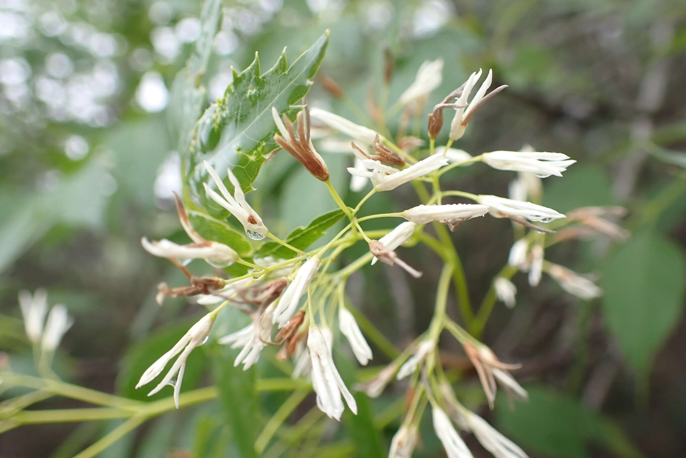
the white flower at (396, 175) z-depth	72 millimeters
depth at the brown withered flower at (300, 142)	70 millimeters
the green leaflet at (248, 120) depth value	81 millimeters
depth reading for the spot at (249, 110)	80 millimeters
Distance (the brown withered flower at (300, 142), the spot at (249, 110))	14 millimeters
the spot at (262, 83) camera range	78 millimeters
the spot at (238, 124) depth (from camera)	82 millimeters
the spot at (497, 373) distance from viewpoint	96 millimeters
